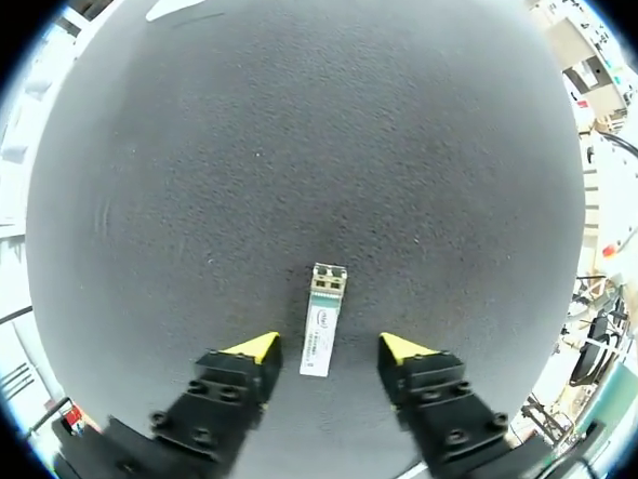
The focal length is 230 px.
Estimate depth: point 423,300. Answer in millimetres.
103 mm
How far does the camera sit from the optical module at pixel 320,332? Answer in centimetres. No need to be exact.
10 cm
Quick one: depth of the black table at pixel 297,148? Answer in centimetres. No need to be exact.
10 cm
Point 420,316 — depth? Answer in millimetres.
104 mm
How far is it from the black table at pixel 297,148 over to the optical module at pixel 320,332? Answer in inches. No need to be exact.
3 in
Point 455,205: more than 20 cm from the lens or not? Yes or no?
no
